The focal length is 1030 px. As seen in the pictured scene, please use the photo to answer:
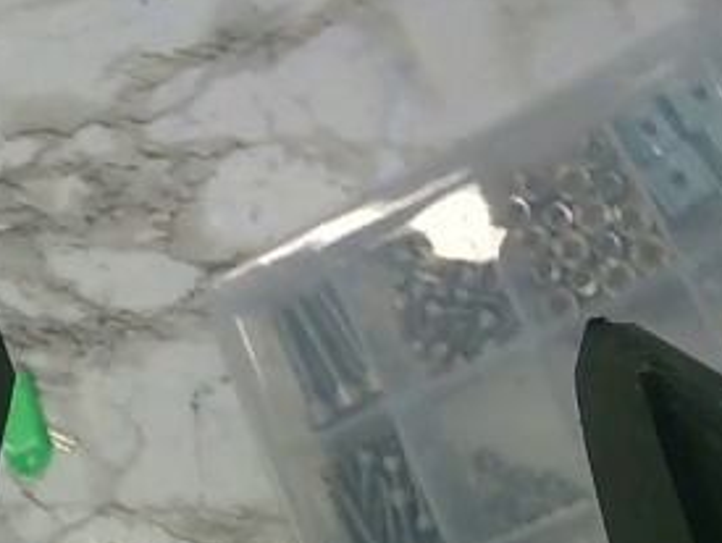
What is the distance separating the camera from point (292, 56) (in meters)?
0.414

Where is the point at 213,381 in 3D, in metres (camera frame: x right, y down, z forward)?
(-0.059, 0.044, 0.414)

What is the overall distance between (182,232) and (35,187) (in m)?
0.081

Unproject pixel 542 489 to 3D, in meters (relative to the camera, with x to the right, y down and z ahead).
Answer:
(0.061, 0.073, 0.356)

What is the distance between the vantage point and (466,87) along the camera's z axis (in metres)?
0.387

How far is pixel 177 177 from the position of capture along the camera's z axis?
429 millimetres

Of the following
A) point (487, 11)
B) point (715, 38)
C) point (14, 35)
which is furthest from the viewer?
point (14, 35)

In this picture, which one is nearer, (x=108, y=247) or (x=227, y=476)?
(x=227, y=476)

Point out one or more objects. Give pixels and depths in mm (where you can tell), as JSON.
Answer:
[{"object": "green key", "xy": [27, 426]}, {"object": "box", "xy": [492, 421], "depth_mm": 362}]

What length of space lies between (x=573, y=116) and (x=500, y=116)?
0.027m

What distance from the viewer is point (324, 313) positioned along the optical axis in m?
0.396

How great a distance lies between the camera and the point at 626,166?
1.173 ft

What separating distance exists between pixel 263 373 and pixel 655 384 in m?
0.299

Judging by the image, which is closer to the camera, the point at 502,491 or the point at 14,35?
the point at 502,491

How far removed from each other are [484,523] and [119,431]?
0.521 ft

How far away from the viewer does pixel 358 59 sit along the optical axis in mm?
404

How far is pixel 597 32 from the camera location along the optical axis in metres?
0.371

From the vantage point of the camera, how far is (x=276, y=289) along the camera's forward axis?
40.6 centimetres
